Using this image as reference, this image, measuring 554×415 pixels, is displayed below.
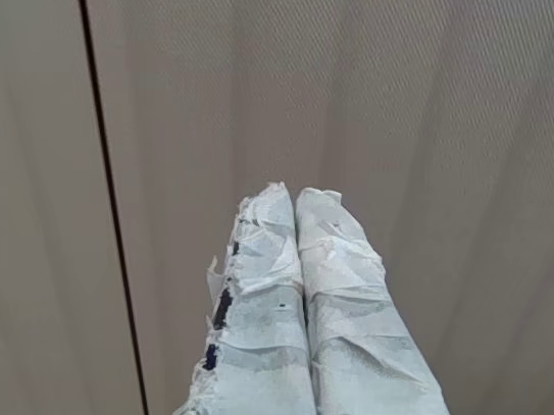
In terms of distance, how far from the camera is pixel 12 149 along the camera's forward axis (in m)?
0.298

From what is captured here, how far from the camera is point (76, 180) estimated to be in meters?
0.311

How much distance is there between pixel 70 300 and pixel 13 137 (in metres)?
0.111

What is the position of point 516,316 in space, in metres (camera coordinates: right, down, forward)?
(0.140, 0.065, 0.396)

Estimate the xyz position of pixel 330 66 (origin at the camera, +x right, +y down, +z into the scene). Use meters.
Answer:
(0.021, -0.058, 0.282)

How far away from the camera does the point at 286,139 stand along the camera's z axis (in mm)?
304

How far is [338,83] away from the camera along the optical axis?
11.31 inches

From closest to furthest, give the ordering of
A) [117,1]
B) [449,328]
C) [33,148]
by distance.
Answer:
[117,1] → [33,148] → [449,328]

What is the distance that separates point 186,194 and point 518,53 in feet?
0.519

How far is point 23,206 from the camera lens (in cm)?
32.0

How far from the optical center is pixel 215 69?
0.914 ft

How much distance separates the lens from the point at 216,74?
0.280 meters

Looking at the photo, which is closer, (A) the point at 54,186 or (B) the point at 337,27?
(B) the point at 337,27

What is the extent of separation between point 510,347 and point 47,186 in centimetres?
29.0

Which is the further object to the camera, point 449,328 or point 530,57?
point 449,328

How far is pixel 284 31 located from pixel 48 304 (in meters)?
0.206

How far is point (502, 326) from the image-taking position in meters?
0.403

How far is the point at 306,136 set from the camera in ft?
0.996

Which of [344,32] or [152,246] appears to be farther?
[152,246]

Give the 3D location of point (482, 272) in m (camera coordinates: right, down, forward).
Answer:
(0.112, 0.036, 0.370)

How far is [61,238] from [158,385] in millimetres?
142

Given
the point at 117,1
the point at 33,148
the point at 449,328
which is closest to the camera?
the point at 117,1

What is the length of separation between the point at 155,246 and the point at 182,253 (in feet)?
0.048
